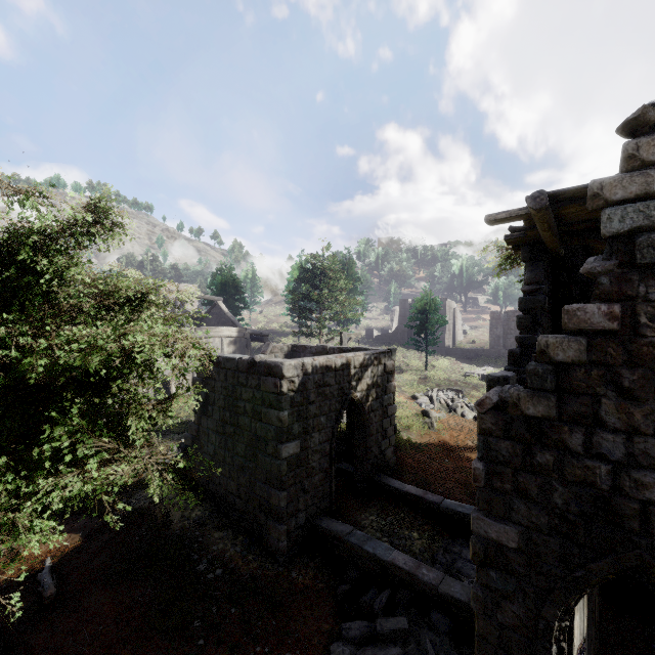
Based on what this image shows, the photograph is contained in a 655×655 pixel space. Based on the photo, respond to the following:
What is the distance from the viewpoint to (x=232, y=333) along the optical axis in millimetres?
26453

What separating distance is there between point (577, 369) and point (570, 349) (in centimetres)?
30

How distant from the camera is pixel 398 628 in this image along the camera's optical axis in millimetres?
6492

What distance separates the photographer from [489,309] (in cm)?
7981

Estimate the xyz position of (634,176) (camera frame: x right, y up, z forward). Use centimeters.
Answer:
(382, 188, 408)

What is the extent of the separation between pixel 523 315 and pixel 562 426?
3900 millimetres

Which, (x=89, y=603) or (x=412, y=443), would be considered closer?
(x=89, y=603)

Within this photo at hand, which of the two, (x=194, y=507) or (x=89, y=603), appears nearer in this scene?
(x=89, y=603)

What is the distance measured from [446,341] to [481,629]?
3686 cm

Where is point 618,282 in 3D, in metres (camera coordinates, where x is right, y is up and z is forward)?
(3.75, 0.57, 4.21)

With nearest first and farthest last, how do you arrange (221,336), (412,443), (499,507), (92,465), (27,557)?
1. (92,465)
2. (499,507)
3. (27,557)
4. (412,443)
5. (221,336)

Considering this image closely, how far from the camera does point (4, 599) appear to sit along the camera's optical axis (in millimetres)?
7441

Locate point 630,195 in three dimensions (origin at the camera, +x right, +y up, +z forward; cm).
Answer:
(380, 165, 410)

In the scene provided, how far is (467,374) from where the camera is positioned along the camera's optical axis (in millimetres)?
28938

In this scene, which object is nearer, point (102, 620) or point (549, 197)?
point (549, 197)

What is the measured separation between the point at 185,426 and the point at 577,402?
16.7 m

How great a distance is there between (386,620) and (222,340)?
71.5ft

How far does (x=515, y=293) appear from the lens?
59875 millimetres

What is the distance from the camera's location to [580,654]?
489cm

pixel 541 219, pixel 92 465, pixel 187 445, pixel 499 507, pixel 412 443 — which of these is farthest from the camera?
pixel 412 443

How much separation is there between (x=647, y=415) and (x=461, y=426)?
578 inches

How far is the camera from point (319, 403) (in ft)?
31.4

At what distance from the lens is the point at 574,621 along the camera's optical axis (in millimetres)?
4773
